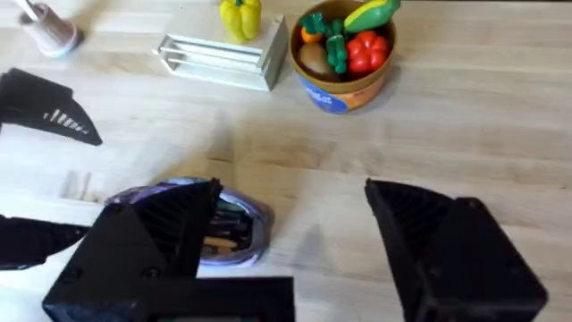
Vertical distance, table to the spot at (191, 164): 0mm
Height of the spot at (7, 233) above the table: 208mm
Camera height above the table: 446mm
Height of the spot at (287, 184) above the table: 0mm
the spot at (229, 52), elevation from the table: 44mm
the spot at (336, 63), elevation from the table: 98mm
